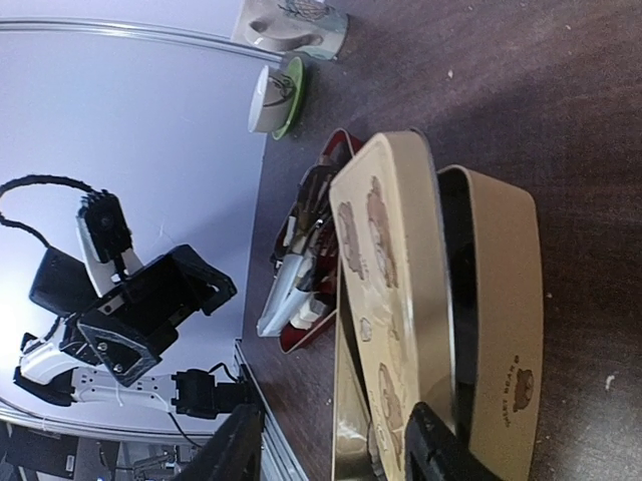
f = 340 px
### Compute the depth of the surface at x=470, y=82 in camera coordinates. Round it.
19 cm.

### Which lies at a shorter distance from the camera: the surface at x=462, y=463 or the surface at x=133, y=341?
The surface at x=462, y=463.

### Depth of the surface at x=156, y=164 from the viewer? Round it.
71 cm.

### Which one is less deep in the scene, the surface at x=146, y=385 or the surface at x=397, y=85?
The surface at x=397, y=85.

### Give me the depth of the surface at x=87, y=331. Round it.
20 cm.

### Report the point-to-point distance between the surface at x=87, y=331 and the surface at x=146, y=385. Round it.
38 cm.

